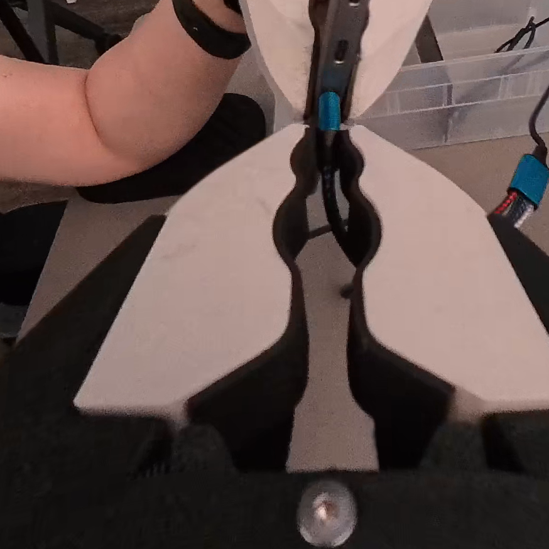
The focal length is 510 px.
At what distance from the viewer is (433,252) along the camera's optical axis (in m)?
0.09

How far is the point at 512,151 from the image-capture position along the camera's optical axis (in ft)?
1.35

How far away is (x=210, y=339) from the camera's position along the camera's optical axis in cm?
7.8

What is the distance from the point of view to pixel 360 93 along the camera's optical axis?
14.1cm

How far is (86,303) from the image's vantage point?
0.09 m

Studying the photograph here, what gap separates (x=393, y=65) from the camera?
0.478 feet

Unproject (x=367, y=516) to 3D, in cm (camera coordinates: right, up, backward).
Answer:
(1.0, -2.2, -5.6)

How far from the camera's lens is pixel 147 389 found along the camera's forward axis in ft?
0.24

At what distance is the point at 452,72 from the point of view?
0.35 metres

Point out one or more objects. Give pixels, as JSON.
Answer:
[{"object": "braided cable", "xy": [331, 200]}, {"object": "clear bin", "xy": [516, 59]}]
